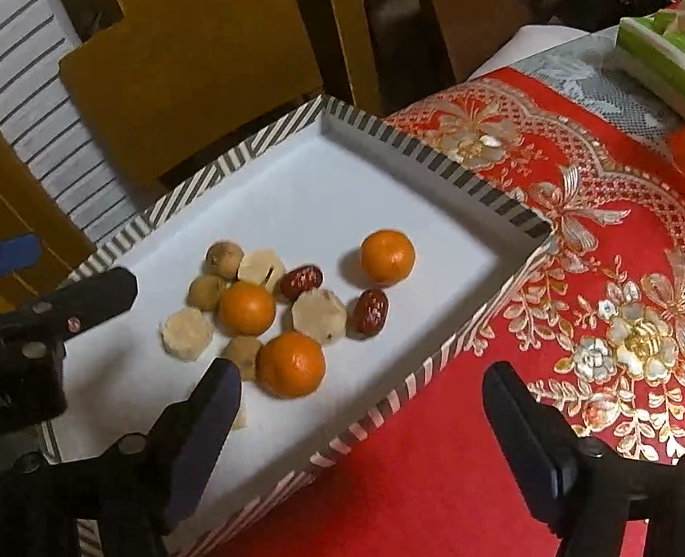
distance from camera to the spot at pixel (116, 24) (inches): 17
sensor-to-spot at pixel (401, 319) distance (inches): 9
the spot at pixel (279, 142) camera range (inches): 12
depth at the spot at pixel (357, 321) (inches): 9
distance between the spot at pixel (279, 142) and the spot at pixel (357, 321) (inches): 7
